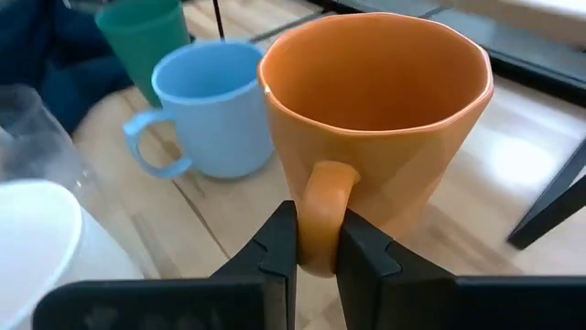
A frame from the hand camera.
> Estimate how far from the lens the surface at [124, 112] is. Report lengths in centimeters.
34.1 cm
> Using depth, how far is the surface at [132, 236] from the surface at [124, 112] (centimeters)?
17.3 cm
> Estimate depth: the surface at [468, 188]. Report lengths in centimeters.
24.6 cm
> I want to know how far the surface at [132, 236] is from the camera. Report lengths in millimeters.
231 mm
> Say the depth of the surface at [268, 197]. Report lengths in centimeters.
25.1 cm
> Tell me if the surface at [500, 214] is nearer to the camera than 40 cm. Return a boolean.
true
